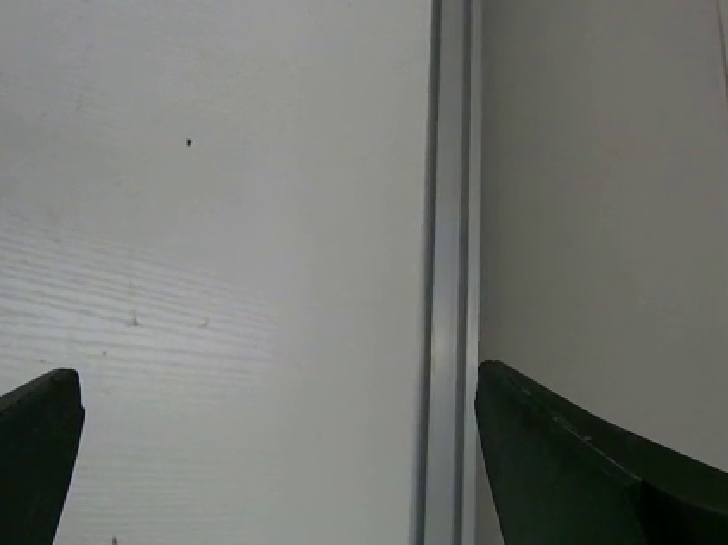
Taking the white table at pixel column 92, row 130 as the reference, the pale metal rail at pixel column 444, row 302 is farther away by 122 millimetres.
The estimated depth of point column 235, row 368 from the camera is 361 millimetres.
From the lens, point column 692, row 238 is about 393 millimetres away.
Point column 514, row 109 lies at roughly 529 millimetres from the camera.
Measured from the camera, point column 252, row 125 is 397 millimetres away.
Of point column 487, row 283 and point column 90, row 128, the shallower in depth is point column 90, row 128.
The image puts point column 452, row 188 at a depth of 493 millimetres.
